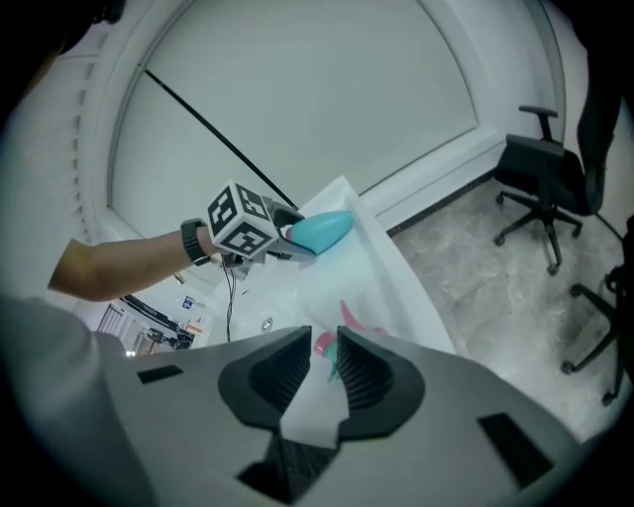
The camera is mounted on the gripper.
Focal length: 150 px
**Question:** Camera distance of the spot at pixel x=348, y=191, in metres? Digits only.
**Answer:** 0.399

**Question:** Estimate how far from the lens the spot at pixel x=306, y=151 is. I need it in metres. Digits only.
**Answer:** 0.930

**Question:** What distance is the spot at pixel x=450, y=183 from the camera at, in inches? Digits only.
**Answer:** 34.1

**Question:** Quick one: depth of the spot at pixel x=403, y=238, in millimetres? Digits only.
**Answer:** 1107

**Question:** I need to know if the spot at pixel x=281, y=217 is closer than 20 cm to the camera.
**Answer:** No.

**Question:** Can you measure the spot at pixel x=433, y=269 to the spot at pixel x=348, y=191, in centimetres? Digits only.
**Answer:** 84.5

